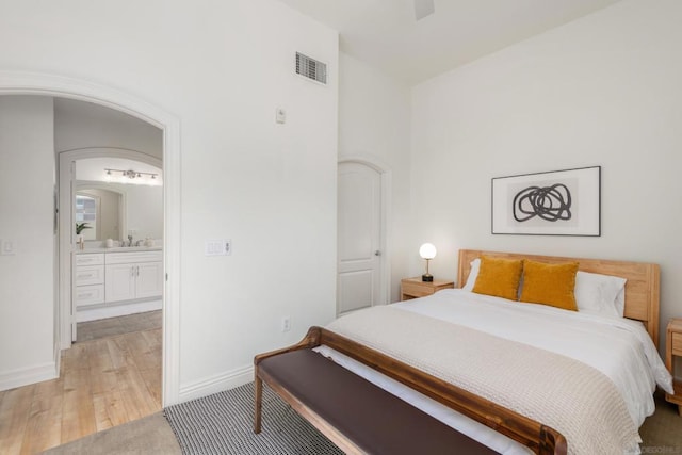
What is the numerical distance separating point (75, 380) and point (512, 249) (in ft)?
14.1

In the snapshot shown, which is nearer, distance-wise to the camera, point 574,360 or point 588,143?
point 574,360

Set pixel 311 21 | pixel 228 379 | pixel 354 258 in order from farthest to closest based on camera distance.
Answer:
1. pixel 354 258
2. pixel 311 21
3. pixel 228 379

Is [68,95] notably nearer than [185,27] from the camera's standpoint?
Yes

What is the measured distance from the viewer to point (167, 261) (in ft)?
7.59

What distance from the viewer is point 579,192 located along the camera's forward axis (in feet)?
9.92

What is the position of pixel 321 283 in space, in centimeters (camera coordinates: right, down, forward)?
(-20, 56, 320)

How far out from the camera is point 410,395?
5.44ft

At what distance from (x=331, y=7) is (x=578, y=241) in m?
3.13

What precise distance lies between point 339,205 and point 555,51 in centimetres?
265

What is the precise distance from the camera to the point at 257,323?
2.76m

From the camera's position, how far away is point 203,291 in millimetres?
2457

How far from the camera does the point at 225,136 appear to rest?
256cm

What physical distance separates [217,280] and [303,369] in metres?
1.05

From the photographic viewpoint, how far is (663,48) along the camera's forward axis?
8.54ft

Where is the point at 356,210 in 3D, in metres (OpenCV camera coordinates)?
(0.19, -0.21, 3.94)

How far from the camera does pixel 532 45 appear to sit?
10.9 ft

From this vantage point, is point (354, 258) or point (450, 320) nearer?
point (450, 320)

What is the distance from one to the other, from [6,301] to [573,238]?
4955mm

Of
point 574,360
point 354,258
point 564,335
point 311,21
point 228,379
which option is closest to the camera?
point 574,360

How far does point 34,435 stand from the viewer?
2033mm

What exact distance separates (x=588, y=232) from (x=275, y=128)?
3001 millimetres

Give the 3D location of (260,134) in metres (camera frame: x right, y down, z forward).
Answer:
(-0.69, -0.79, 2.75)
